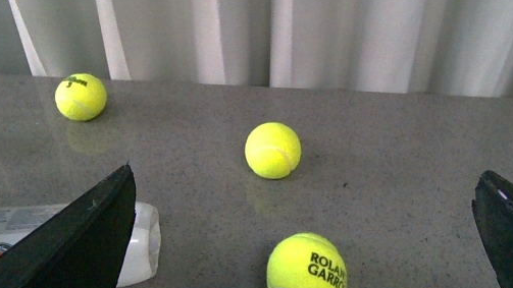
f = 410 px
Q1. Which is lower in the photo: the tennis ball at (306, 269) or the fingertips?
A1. The tennis ball at (306, 269).

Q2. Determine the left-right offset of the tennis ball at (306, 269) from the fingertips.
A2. Right 2.5 centimetres.

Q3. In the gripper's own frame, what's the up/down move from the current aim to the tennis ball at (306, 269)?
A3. Down 21.7 centimetres.

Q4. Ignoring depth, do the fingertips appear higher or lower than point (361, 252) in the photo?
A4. Higher.

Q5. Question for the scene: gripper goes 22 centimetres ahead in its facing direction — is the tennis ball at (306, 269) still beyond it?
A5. No.

